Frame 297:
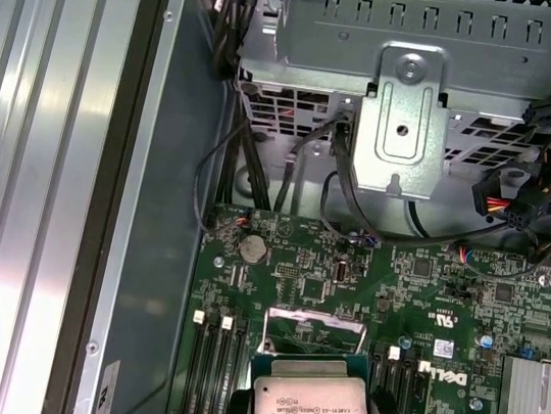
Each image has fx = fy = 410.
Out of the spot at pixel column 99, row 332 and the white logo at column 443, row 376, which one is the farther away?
The white logo at column 443, row 376 is more distant.

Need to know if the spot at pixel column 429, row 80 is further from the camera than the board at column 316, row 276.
No.

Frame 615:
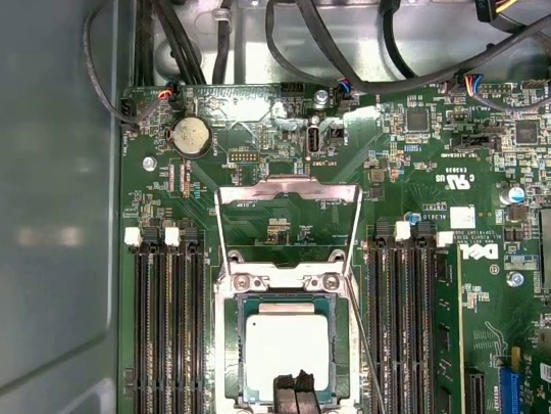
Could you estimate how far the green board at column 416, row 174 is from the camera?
Close to 22.0 centimetres.

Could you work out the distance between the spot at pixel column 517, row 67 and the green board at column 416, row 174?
Roughly 9.1 centimetres.

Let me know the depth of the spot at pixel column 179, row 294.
The spot at pixel column 179, row 294 sits about 21.0 centimetres away.

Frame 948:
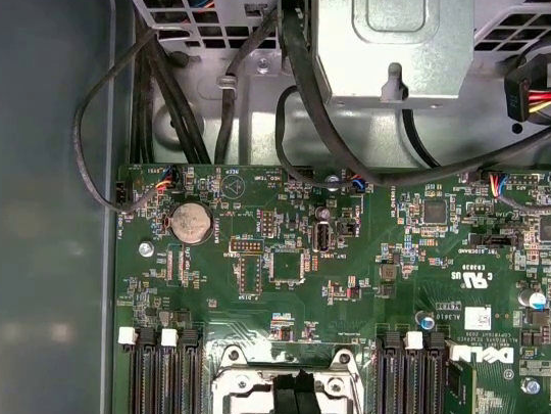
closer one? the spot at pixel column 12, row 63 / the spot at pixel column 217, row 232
The spot at pixel column 12, row 63, I think.

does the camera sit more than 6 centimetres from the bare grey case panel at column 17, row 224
Yes.

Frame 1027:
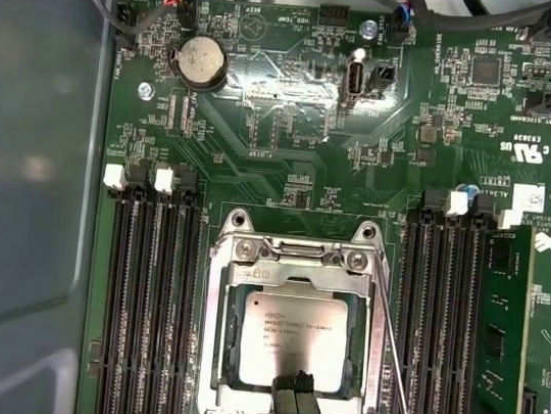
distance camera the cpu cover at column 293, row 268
Roughly 16.6 centimetres from the viewpoint.

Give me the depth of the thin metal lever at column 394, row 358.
About 16.8 centimetres.

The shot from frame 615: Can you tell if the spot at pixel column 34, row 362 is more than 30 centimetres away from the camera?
No.

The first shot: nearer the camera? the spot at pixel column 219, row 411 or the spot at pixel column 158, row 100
Going with the spot at pixel column 158, row 100.

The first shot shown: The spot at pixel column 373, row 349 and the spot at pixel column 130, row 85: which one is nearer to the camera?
The spot at pixel column 130, row 85.

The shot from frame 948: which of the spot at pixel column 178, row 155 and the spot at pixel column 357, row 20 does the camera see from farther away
It's the spot at pixel column 178, row 155.

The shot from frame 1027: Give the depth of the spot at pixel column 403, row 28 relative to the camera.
Maybe 16.6 centimetres.

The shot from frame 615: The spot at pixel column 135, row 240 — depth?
Estimated at 19.9 centimetres.

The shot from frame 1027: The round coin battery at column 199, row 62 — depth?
The camera is 17.2 centimetres from the round coin battery at column 199, row 62.

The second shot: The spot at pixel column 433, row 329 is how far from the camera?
It's roughly 20.7 centimetres from the lens.

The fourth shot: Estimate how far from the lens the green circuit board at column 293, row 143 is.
Approximately 17.6 centimetres.

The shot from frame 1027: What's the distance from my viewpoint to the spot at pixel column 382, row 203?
The spot at pixel column 382, row 203 sits about 17.4 centimetres away.

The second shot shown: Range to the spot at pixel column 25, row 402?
It's 13.5 centimetres away.

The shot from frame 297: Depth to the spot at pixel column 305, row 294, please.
Close to 29.4 centimetres.

